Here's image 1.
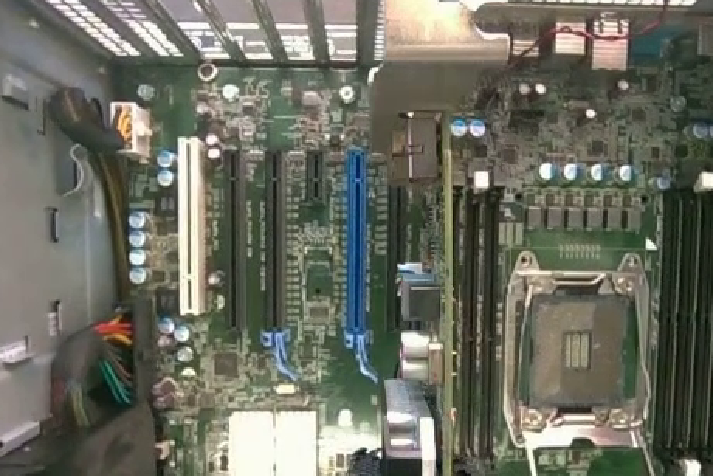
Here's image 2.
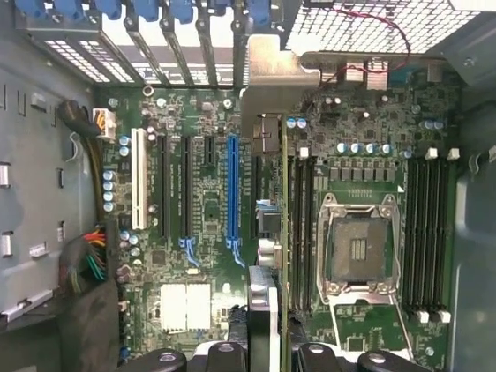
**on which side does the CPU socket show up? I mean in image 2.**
Right

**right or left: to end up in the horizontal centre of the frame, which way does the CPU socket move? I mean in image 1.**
Left

